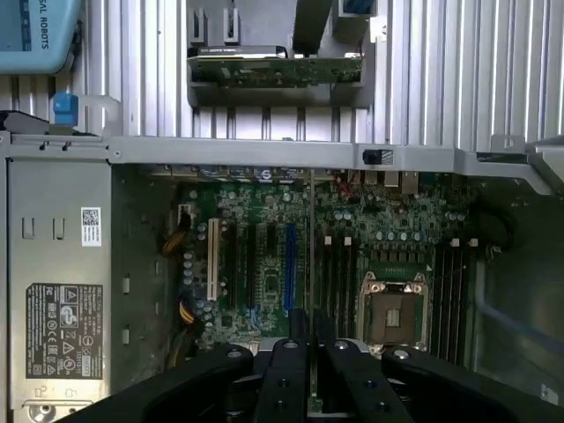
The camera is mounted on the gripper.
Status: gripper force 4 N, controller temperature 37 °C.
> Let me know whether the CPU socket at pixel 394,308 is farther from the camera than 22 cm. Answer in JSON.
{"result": true}
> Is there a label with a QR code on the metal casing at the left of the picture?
Yes, a white label with a QR code is attached to the metal casing.
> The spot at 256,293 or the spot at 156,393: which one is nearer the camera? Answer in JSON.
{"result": "spot at 156,393"}
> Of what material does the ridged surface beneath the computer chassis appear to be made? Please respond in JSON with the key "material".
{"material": "metal"}
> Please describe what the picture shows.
The picture shows an open computer chassis with a green circuit board inside, viewed from above on a ridged metal surface, with a black gripper in the foreground.
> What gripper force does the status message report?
The reported gripper force is 4 N.
